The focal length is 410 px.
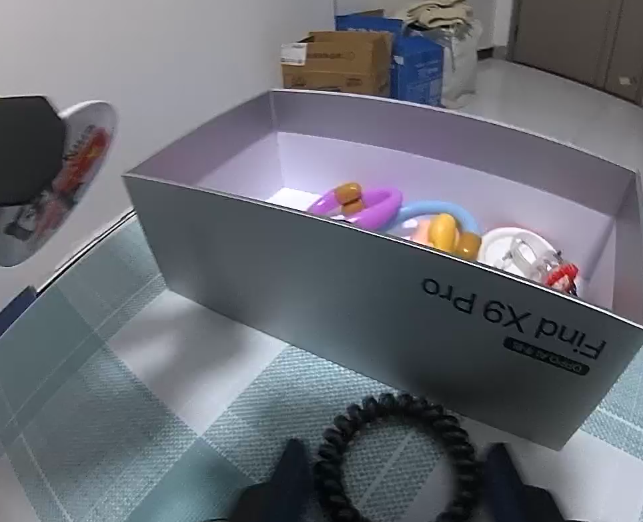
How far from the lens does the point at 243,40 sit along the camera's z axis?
98.7cm

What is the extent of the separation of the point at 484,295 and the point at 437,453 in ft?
0.187

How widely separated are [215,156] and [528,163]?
0.139 meters

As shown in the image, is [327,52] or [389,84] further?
[389,84]

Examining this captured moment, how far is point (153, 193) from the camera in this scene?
0.142 metres

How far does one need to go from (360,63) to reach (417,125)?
0.911 metres

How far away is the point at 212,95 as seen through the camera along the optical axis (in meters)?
1.005

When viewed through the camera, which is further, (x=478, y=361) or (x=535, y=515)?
(x=478, y=361)

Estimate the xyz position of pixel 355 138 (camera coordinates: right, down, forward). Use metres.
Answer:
(0.014, -0.061, 0.196)

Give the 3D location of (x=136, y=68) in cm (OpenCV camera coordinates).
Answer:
(-44.0, -45.9, 81.1)

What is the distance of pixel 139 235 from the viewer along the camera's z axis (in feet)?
0.742

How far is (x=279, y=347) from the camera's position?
153 mm

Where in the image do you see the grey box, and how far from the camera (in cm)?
(388, 309), 10.9 cm

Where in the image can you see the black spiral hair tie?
(398, 475)

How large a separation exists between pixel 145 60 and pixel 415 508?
1012 millimetres

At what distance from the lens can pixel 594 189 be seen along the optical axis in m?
0.140

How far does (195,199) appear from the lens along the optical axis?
0.424 feet

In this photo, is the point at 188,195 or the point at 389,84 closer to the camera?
the point at 188,195

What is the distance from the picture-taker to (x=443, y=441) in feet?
0.377
